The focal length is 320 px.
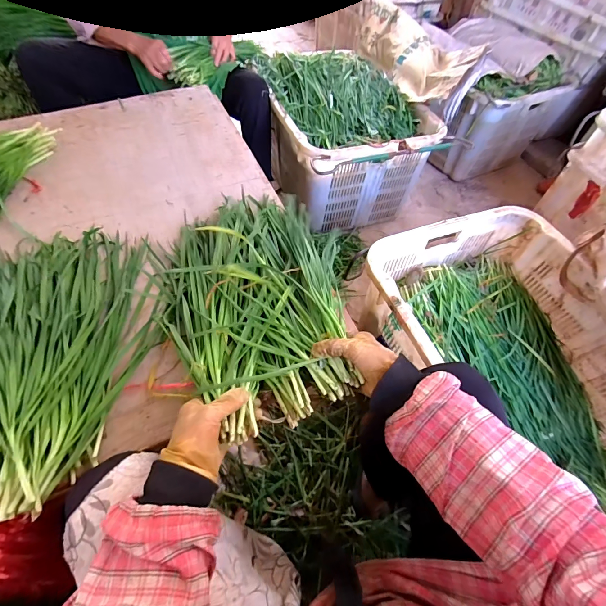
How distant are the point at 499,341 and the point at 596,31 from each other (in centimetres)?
128.3

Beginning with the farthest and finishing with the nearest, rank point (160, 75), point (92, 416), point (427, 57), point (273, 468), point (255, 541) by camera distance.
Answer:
1. point (427, 57)
2. point (160, 75)
3. point (273, 468)
4. point (255, 541)
5. point (92, 416)

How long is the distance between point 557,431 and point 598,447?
101mm

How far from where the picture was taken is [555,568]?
0.250 meters

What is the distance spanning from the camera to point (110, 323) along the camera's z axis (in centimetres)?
48.3

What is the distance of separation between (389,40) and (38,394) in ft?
4.522

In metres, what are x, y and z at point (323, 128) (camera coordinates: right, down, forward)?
(0.064, -0.545, 0.987)

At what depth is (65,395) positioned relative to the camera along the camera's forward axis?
1.308ft

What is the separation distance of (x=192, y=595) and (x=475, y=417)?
0.995 ft

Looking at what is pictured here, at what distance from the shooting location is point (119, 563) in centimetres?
26.4

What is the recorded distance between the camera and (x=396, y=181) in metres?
1.042

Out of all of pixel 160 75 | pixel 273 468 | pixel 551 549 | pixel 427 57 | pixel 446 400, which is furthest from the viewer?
pixel 427 57

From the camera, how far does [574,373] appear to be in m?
0.735

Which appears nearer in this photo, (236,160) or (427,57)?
(236,160)

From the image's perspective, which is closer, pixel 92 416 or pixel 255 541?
pixel 92 416

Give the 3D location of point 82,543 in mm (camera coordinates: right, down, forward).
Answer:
(-215, 235, 309)

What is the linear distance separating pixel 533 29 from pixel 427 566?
1.850 metres

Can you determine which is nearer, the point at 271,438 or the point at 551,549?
the point at 551,549

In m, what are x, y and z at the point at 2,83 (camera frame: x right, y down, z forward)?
(-0.976, -0.713, 1.030)

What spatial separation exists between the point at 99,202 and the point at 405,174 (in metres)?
0.868

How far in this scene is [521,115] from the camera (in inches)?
44.84

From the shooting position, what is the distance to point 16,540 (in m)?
0.379

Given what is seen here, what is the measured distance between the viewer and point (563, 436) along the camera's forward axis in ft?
2.256
